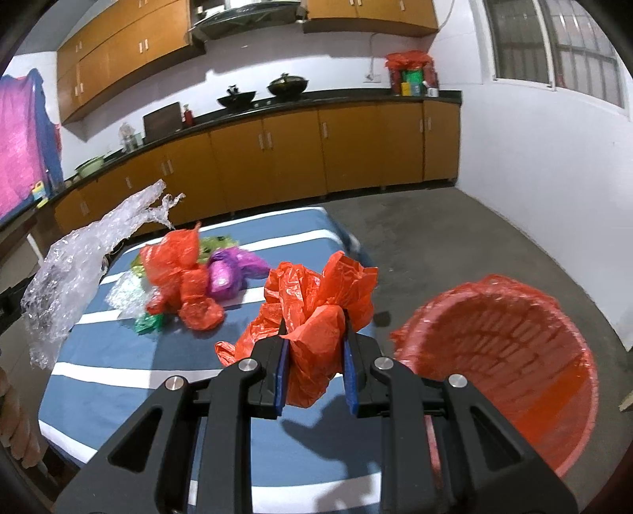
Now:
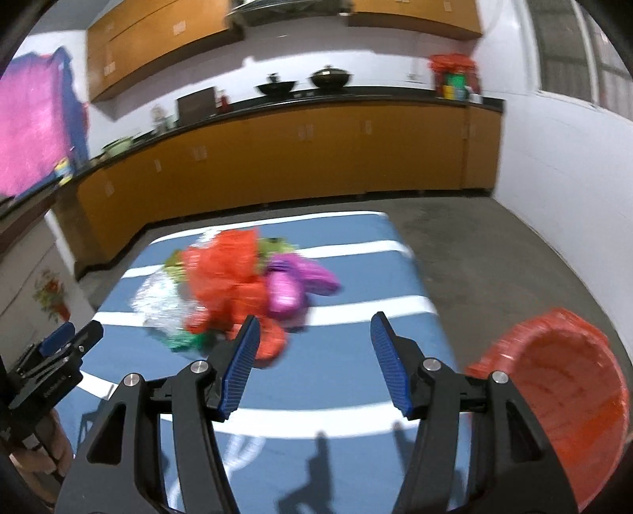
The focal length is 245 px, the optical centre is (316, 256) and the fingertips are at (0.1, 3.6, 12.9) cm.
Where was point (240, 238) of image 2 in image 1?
[186, 235]
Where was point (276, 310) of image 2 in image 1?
[215, 291]
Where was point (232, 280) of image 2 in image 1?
[179, 267]
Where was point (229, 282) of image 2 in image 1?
[176, 269]
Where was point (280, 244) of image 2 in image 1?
[226, 241]
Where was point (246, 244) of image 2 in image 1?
[190, 239]
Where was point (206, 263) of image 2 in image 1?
[158, 255]
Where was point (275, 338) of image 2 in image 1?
[214, 313]
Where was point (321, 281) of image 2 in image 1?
[253, 267]
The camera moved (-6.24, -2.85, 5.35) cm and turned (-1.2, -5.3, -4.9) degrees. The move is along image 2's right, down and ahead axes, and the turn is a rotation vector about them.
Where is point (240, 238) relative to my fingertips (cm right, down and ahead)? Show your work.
Same point in image 1: (186, 235)
Lens distortion: too large to triangulate
Depth ≈ 25.0 cm
Right of the camera ≈ -8.0 cm
Down from the camera ≈ -2.0 cm
Offset = (right, down, depth) - fingertips = (-8.0, -2.0, 25.0) - (0.1, 3.6, 12.9) = (-8.1, -5.6, 12.1) cm
If I closed now, would that point be between the fingertips? no
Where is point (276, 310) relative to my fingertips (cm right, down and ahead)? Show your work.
Same point in image 1: (215, 291)
Lens distortion: too large to triangulate
Depth ≈ 24.9 cm
Right of the camera ≈ -4.2 cm
Down from the camera ≈ 5.7 cm
Offset = (right, down, depth) - fingertips = (-4.2, 5.7, 24.9) - (0.1, 3.6, 12.9) = (-4.3, 2.1, 12.0) cm
If I closed now, would that point be between the fingertips? no
